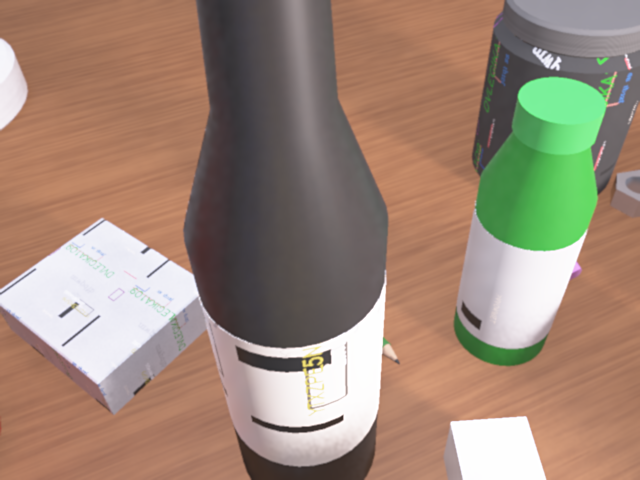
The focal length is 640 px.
the camera and the box seen at 105,312 more than 70 cm apart? Return a boolean. false
the camera and the spot at 247,459 more than 18 cm apart? Return a boolean. true
the camera and the bottle seen at 529,222 more than 20 cm apart? Return a boolean. true
the camera and the spot at 609,236 more than 50 cm apart? Return a boolean. false
the camera and the spot at 448,274 more than 20 cm apart? Return a boolean. true
the camera and the spot at 111,278 more than 40 cm apart? Return a boolean. false
I'd like the distance from the camera to the spot at 406,277. (Unit: centimetres) A rough figure will do. Reply in plain English. The camera is separated from the spot at 406,277 by 35 cm.
From where the camera stands, is the spot at 605,23 or the spot at 248,334 closer? Reply in plain English. Weighing the spot at 605,23 against the spot at 248,334 for camera distance, the nearer is the spot at 248,334.
